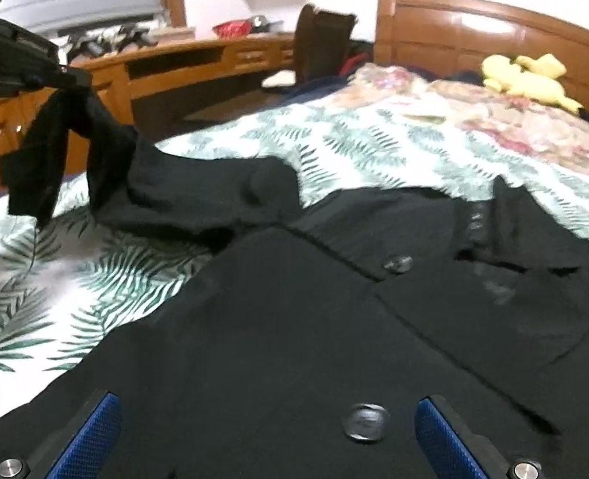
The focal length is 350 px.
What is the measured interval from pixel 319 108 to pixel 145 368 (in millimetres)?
906

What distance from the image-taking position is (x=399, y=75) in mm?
1374

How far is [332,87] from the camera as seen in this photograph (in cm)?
122.6

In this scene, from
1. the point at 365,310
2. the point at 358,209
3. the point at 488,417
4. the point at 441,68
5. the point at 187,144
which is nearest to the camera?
the point at 488,417

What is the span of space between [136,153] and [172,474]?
0.935 ft

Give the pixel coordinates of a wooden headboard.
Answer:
[507, 31]

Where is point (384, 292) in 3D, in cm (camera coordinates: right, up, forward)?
(6.5, -3.7, 24.9)

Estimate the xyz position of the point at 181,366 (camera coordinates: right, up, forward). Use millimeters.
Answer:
(-64, -71, 184)

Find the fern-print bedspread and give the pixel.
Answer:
[7,313]

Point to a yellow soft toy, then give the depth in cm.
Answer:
[524, 77], 116.0 cm

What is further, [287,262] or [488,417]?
[287,262]

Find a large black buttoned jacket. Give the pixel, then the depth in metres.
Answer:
[335,348], 0.202 metres

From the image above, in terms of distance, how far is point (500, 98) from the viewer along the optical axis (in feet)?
3.839

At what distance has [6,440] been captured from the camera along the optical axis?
11.7 cm

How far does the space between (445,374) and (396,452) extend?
0.206ft

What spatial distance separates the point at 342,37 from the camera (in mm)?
1348

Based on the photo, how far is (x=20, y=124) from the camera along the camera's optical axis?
76.1 centimetres

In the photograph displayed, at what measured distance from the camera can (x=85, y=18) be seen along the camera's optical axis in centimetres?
118.1

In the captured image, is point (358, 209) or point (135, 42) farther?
point (135, 42)

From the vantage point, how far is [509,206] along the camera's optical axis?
35.2 cm

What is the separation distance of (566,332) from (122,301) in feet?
1.185
